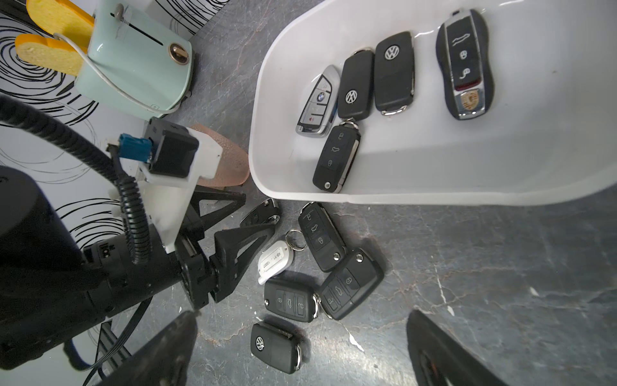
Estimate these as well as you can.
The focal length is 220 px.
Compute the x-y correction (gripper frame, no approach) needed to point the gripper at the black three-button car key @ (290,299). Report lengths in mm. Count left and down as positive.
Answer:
14, 105
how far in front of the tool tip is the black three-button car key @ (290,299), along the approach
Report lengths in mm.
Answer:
92
